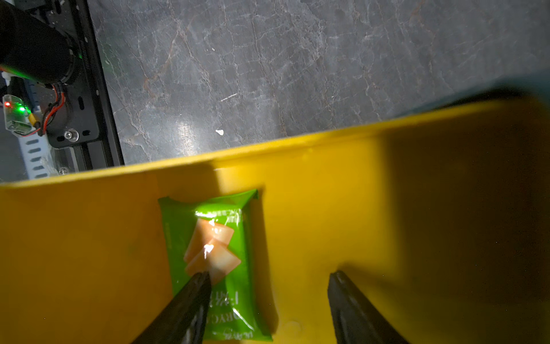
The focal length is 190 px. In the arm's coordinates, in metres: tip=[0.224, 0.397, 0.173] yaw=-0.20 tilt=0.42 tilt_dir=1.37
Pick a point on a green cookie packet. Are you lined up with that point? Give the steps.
Green cookie packet: pixel (207, 228)
Going straight down, the gripper lands at: (271, 206)
Gap right in the image ≈ -0.031 m
Gap up in the image ≈ 0.024 m, ignoring height (the point only appears below the landing spot because of the viewpoint)
Image right, in the arm's axes = (cos(yaw), sin(yaw)) = (cos(-0.20), sin(-0.20)) = (0.980, -0.199)
Image up, in the arm's axes = (-sin(yaw), cos(yaw)) = (0.199, 0.980)
Move = gap right × image right + gap up × image up = -0.031 × (0.980, -0.199) + 0.024 × (0.199, 0.980) = (-0.026, 0.030) m
Goal = tip + move = (0.224, 0.397) + (-0.026, 0.030) = (0.198, 0.427) m
Distance to move = √((-0.026)² + 0.030²) = 0.040 m
Lined up (within 0.02 m)? 0.040 ≥ 0.02, so no
